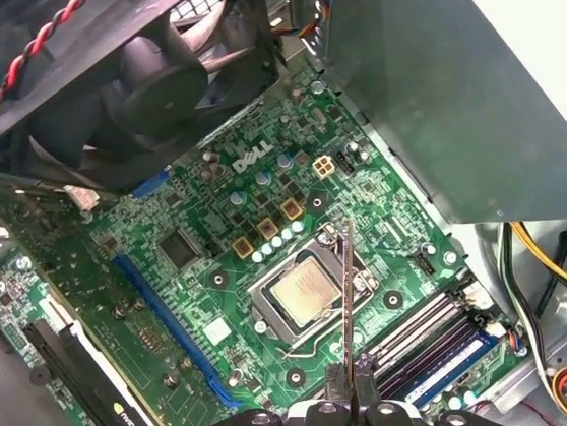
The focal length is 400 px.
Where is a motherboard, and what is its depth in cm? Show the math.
Position in the image: (195, 284)
Edges: (51, 388), (423, 211)
Span in pixels = √((423 − 51)² + (388 − 211)²) = 412 px
True span ≈ 24.7 cm
Depth = focal length × true span / span in pixels = 400 × 24.7 / 412 = 24.0 cm
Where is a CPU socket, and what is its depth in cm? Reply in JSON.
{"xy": [297, 296], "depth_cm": 23.8}
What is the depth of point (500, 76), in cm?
11.8
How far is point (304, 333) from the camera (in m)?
0.238
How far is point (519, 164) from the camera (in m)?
0.141
